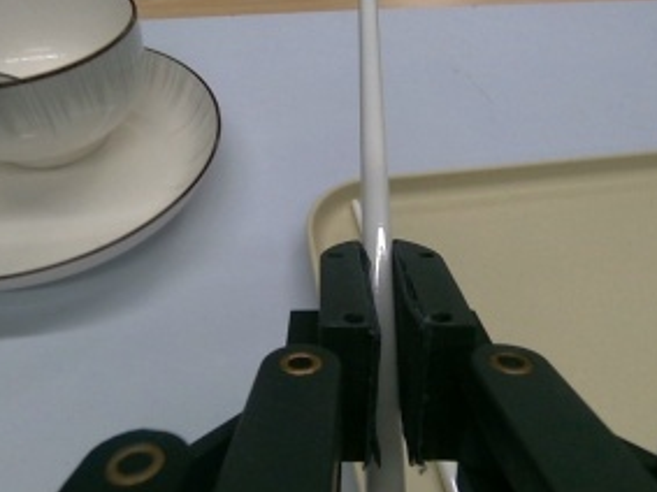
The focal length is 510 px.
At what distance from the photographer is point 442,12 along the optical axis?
414 millimetres

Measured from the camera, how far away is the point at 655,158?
286mm

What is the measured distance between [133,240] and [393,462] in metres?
0.159

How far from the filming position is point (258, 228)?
0.817 ft

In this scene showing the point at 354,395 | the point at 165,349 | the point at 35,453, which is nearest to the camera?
the point at 354,395

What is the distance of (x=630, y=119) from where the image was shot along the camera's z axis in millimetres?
327

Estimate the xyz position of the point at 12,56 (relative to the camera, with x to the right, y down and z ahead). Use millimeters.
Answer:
(-170, -102, 270)

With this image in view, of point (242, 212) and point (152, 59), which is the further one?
point (152, 59)

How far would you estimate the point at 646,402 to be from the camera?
19.7 centimetres

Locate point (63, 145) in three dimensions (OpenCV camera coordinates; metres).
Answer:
(-0.122, -0.047, 0.231)

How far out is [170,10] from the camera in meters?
0.423

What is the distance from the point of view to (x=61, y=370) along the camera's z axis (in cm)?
19.4

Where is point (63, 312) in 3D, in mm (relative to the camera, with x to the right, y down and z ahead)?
(-112, 28, 212)

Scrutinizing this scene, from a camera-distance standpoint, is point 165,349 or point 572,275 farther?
point 572,275

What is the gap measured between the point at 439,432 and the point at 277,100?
275 millimetres

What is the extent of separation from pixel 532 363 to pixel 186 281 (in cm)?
18.1

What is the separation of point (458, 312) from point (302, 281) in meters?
0.155

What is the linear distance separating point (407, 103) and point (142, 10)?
9.66 inches

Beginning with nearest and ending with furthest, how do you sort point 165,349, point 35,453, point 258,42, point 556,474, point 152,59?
point 556,474
point 35,453
point 165,349
point 152,59
point 258,42

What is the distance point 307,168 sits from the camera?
0.280 meters

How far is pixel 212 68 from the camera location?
1.122 feet

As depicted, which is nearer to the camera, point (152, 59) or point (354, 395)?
point (354, 395)

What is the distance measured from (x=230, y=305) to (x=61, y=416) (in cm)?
7.6
